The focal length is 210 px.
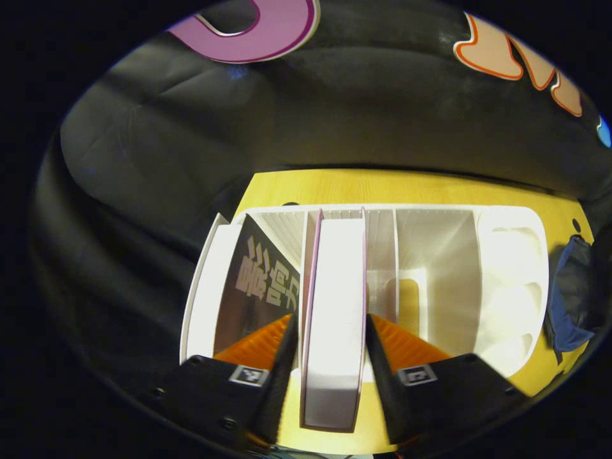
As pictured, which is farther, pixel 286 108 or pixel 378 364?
pixel 286 108

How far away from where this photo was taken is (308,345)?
10.9cm

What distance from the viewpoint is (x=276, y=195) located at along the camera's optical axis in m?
0.425

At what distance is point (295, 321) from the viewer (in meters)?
0.132

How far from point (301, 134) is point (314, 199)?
0.481 feet

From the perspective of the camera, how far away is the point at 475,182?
33.8 cm

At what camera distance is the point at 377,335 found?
0.100 metres

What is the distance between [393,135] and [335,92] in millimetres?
127

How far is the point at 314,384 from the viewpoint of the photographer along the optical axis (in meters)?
0.092

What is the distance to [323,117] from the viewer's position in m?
0.271

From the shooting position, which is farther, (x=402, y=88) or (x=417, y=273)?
(x=417, y=273)

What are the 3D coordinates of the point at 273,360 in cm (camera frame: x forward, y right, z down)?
(8.0, -1.8, 7.2)

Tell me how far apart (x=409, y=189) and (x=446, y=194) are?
84 millimetres

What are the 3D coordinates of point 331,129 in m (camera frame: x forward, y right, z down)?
(0.294, 0.036, -0.186)

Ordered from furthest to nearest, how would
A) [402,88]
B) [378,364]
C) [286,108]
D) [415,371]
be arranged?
[286,108] → [402,88] → [378,364] → [415,371]

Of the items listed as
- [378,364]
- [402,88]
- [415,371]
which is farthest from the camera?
[402,88]

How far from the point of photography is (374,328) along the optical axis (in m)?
0.112

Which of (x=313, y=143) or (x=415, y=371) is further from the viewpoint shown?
(x=313, y=143)

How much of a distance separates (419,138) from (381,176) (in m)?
0.140

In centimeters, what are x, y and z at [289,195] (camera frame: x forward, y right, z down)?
(41.8, -3.6, -8.0)

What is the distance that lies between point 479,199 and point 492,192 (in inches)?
2.37

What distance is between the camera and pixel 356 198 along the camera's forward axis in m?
0.383

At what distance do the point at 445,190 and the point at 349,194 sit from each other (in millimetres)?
210
